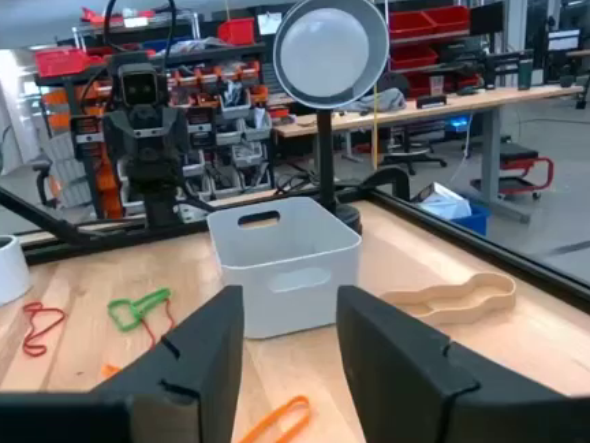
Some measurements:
pixel <389, 265> depth estimate ... 0.56 meters.
farther object (pixel <577, 267> | pixel <38, 23>) ... Pixel <38, 23>.
pixel <66, 224> depth value ... 0.68 meters.
depth of pixel <11, 86> ... 4.48 meters.
depth at pixel <587, 127> ... 5.20 meters.
point-to-point distance pixel <577, 267>–pixel <38, 23> ... 5.09 meters.
